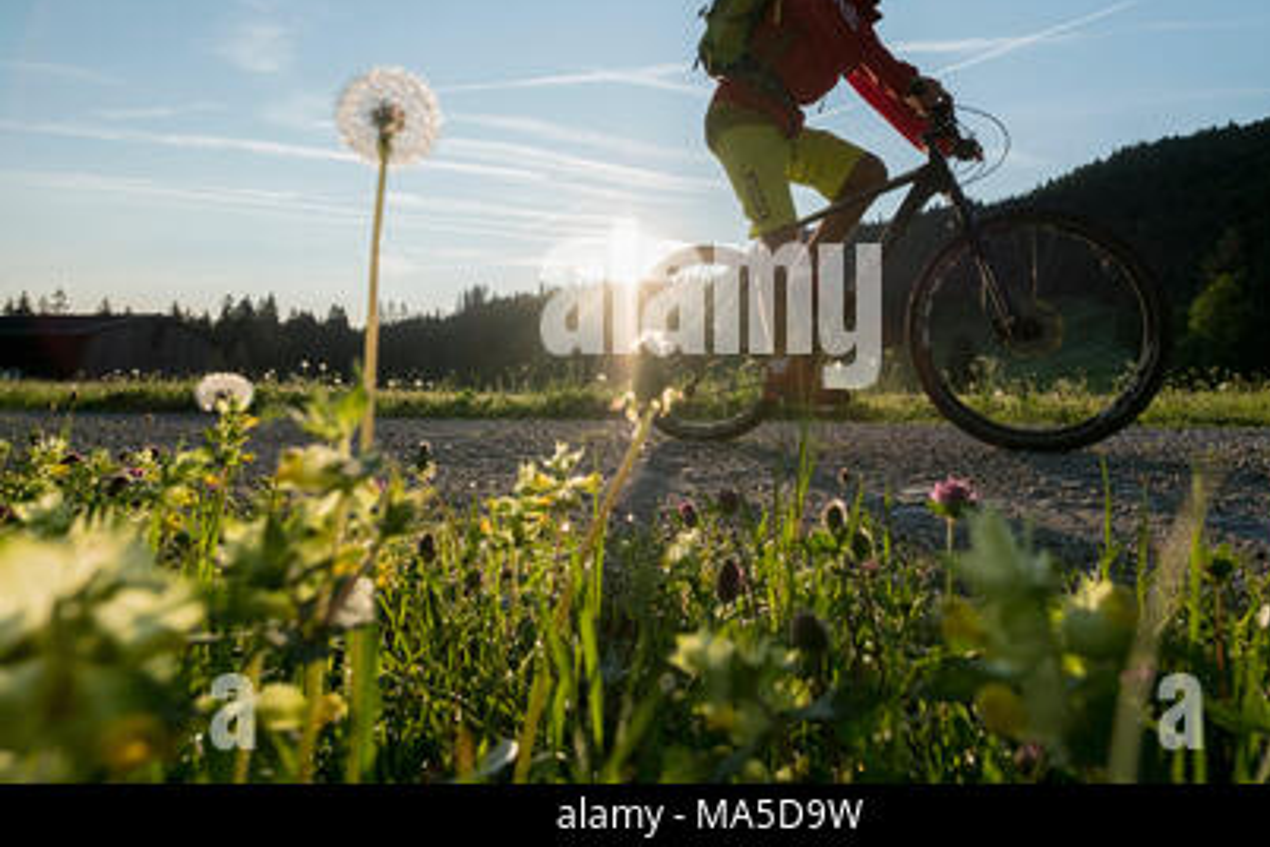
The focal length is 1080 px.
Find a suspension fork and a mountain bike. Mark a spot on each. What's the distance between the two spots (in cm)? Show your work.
Suspension fork: at (980, 260), depth ≈ 308.3 cm
Mountain bike: at (961, 317), depth ≈ 314.4 cm
Offset in the image plane ≈ 16.6 cm
Depth offset = 314.4 - 308.3 = 6.1 cm
Distance = √(offset in the image plane² + depth offset²) = √(16.6² + 6.1²) = 17.7 cm
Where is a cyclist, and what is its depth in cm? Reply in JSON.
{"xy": [807, 77], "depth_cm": 314.8}
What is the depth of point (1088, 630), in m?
0.89
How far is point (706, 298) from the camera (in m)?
3.67
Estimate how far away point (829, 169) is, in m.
3.42
